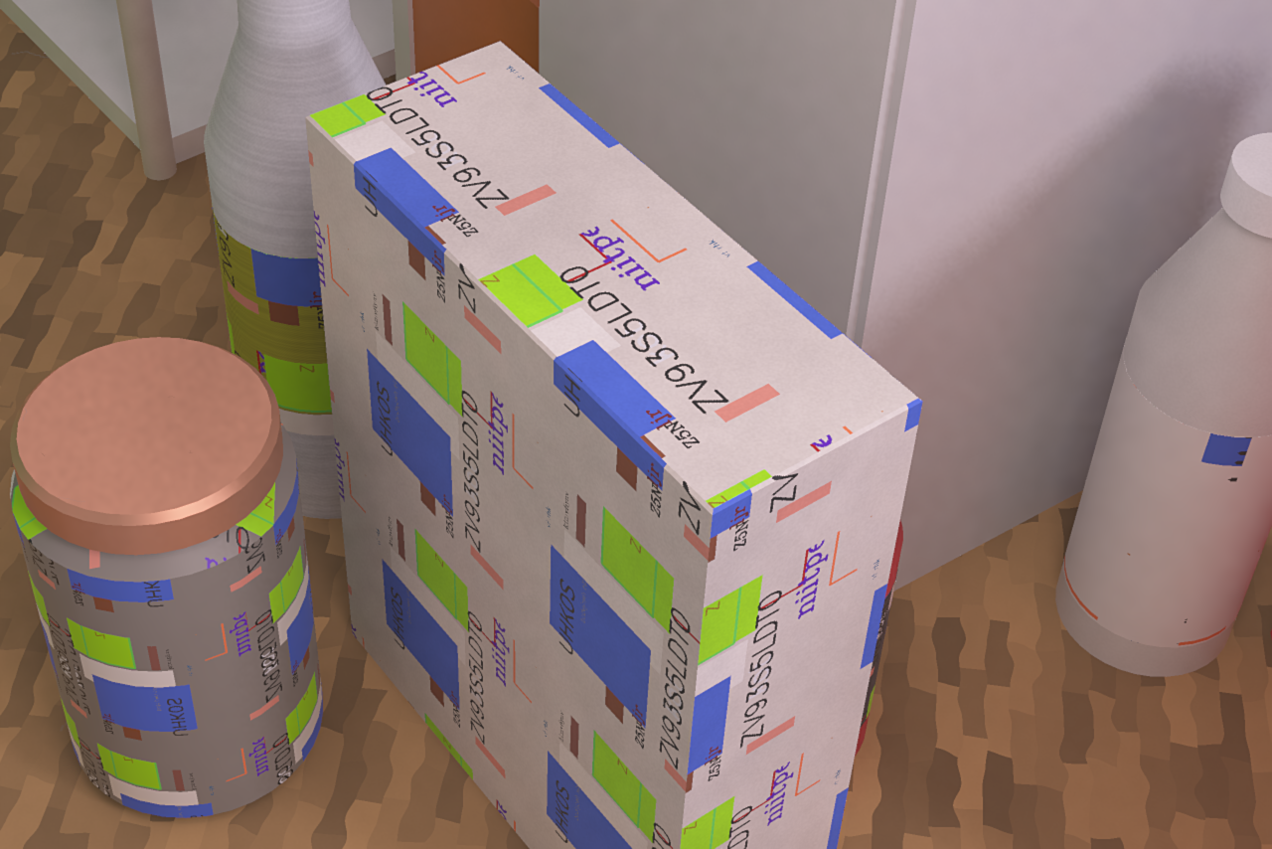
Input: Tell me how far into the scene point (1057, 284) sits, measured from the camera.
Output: 623 millimetres
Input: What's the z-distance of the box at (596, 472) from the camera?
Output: 465 millimetres
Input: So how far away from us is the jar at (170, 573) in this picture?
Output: 531 millimetres
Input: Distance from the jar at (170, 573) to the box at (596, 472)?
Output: 132 millimetres
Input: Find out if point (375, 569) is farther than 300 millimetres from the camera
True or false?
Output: true
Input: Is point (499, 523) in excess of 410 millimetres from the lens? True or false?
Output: true
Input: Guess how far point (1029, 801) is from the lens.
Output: 627 millimetres
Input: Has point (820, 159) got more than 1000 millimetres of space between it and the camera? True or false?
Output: false
